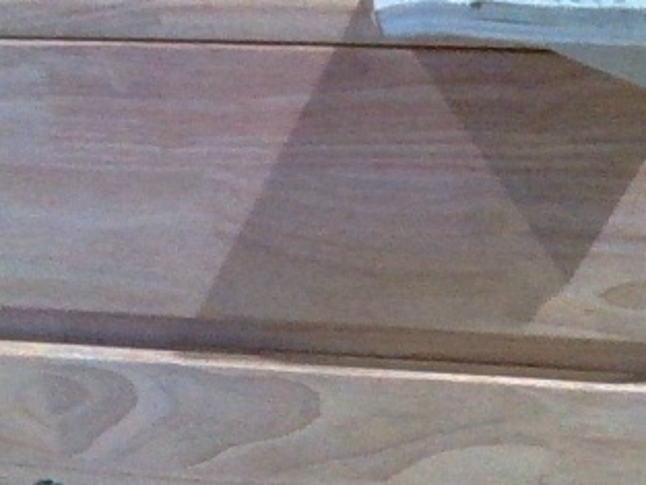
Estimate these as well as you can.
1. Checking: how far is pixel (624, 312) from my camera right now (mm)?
Around 369 mm.
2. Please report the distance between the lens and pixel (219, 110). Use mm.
Roughly 351 mm.
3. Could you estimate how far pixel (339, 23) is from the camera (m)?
Somewhere near 0.332 m.
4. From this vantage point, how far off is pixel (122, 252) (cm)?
Around 38.3 cm.
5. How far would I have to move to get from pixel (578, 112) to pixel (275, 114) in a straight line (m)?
Roughly 0.123 m in a straight line.
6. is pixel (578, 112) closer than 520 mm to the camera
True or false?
True.
